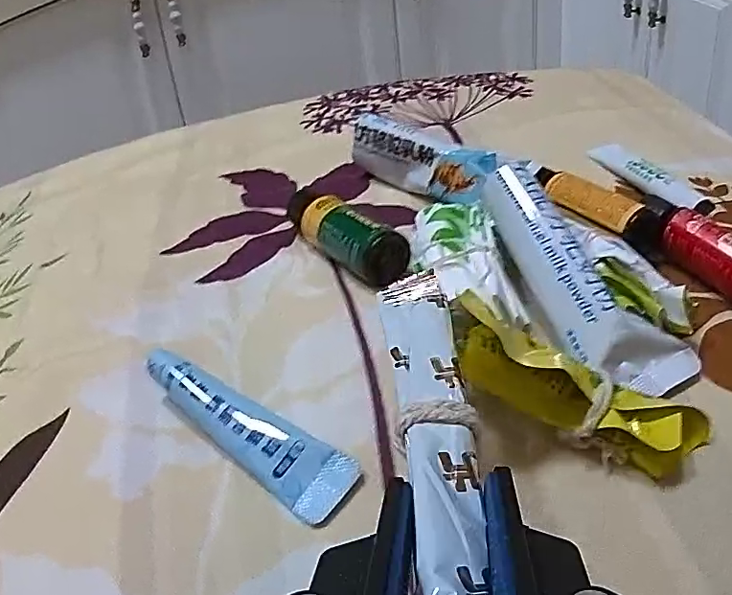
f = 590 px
What's the depth of the spot at pixel (x=217, y=87) in this frame, in centimeters? Return JSON.
=> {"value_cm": 106.7}
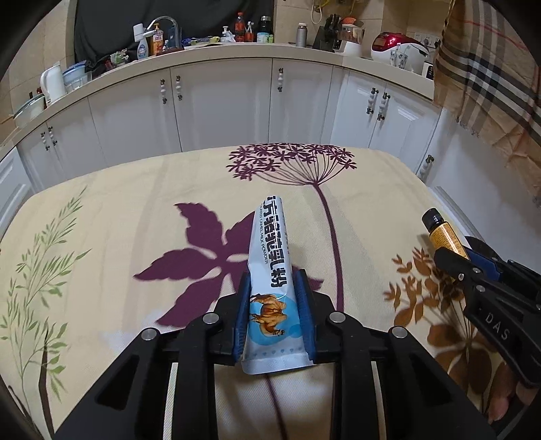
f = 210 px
What's the depth of the spot at pixel (x=144, y=236) in this frame, in centimeters? Return JSON.
=> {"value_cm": 15.6}
